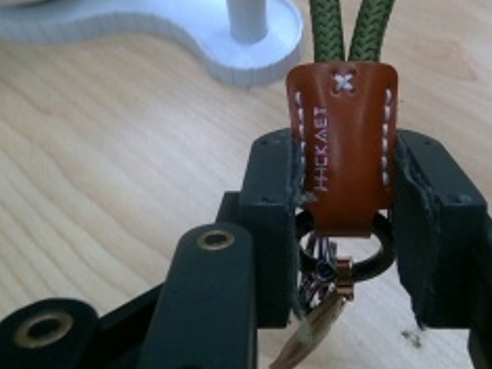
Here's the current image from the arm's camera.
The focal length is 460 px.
1. how wide the leather key strap at (x=342, y=93) is?
20 millimeters
2. Roughly how long would you say the leather key strap at (x=342, y=93) is?
36 millimeters, roughly.
